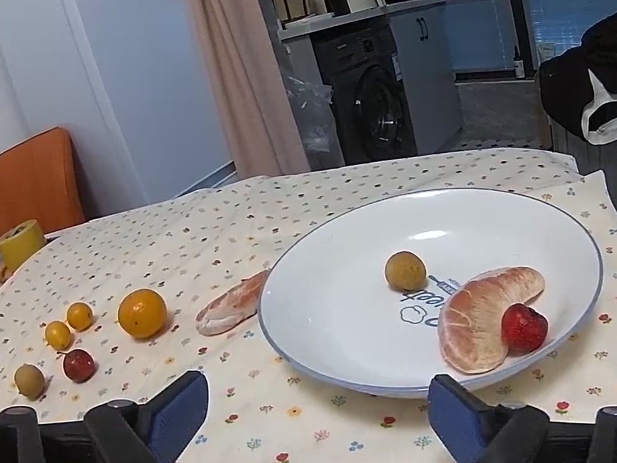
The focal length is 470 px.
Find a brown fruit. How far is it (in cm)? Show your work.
Location: (405, 269)
Edge pixels: (398, 252), (412, 293)
Size in pixels = sqrt((412 - 398)**2 + (293 - 252)**2) = 43 px
True size ~ 2.9 cm
Distance from the camera = focal length * true size / size in pixels = 470 * 2.9 / 43 = 31.7 cm
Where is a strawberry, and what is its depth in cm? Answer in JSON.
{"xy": [524, 328], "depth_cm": 21.8}
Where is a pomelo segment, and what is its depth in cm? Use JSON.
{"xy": [486, 319], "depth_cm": 24.4}
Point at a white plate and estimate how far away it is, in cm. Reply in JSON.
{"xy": [347, 306], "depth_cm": 31.6}
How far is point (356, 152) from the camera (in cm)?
184.1
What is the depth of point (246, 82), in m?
1.30
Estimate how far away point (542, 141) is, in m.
2.27
